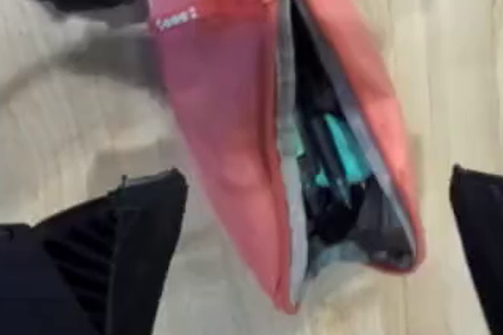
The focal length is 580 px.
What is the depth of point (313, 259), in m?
0.299
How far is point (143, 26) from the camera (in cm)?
29.9
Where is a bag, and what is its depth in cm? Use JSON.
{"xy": [281, 97], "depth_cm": 23.8}
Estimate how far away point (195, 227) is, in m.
0.326
